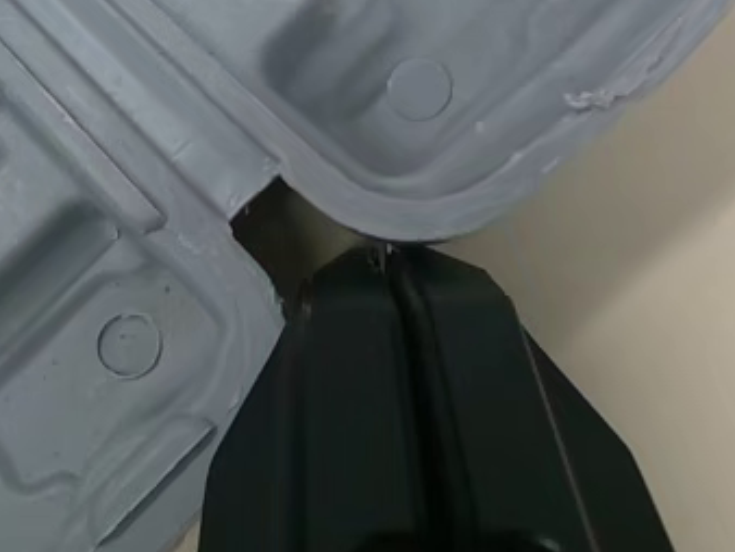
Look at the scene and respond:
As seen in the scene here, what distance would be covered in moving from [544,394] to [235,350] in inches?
1.23

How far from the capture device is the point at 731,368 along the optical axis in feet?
0.354

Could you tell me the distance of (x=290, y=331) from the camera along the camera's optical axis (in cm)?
8.3

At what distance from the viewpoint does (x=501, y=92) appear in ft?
0.334

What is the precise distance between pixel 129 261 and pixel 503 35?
54 millimetres

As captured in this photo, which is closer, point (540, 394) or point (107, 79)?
point (540, 394)

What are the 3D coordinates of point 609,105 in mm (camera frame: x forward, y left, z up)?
(85, -24, 17)

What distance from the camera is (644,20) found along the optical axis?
0.299 feet

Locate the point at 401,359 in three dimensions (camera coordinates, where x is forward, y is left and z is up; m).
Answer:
(0.078, -0.003, -0.007)

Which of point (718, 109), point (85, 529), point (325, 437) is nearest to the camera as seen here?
point (325, 437)

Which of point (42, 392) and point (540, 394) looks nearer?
point (540, 394)

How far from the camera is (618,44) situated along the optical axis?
0.298 feet

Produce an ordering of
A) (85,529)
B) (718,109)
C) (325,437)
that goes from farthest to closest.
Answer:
(718,109) > (85,529) > (325,437)

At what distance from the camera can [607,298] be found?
0.360 feet

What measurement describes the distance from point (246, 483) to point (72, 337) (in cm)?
4.3

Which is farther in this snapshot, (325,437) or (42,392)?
(42,392)

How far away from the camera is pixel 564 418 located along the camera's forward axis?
7.3 centimetres

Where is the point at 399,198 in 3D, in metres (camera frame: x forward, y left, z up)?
(0.087, -0.003, 0.008)

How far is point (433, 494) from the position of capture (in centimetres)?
6.8

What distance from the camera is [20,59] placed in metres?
0.097

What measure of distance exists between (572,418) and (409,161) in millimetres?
38
